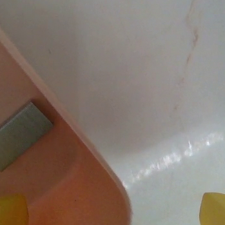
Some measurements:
the point at [205, 75] distance from lens	4.4 inches.
depth order the point at [206, 108] vs the point at [205, 200] - farther	The point at [206, 108].
depth at the point at [147, 35]	3.9 inches.
deeper object, the point at [182, 195] vs the point at [73, 10]	The point at [182, 195].
the point at [56, 15] to the point at [205, 75] straight line	2.6 inches.
camera depth of the point at [56, 15]	3.5 inches.
